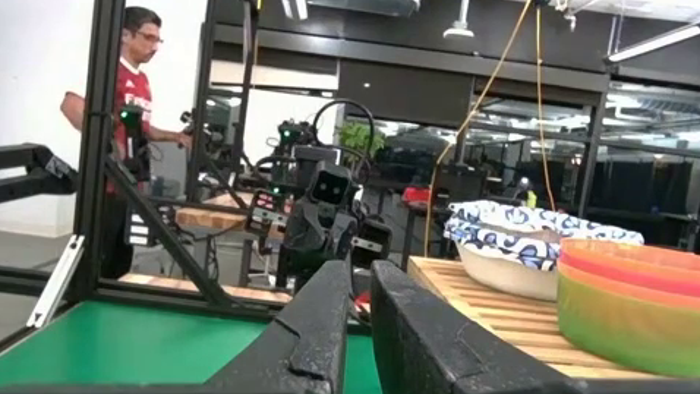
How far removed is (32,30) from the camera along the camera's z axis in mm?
3475

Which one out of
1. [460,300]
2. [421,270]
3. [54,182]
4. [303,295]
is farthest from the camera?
[54,182]

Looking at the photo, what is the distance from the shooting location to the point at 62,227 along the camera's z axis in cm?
354.0

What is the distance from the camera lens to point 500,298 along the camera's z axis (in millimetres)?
434

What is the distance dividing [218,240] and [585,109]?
402.2cm

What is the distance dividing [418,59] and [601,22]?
1.749m

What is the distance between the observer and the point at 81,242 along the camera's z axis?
0.701 metres

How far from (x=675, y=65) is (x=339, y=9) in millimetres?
3117

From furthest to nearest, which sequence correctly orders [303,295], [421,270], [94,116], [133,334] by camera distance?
[94,116] → [133,334] → [421,270] → [303,295]

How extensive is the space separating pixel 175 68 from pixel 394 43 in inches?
76.35

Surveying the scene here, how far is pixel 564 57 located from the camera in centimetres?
454.8

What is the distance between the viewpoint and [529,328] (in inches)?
14.17

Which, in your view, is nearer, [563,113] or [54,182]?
[54,182]

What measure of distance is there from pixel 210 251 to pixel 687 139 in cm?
466.9

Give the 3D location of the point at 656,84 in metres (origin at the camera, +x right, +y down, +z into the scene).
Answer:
(2.819, -1.037, 4.572)

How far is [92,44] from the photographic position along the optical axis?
69.4 cm

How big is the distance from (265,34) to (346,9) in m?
0.749

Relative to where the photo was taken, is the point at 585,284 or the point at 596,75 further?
the point at 596,75

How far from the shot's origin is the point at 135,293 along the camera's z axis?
753 millimetres

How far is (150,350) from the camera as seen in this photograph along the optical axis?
58.9cm

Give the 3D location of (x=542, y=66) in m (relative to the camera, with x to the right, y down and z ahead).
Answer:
(1.767, -1.199, 4.538)

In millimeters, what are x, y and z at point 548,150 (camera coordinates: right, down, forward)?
(1838, -434, 4573)
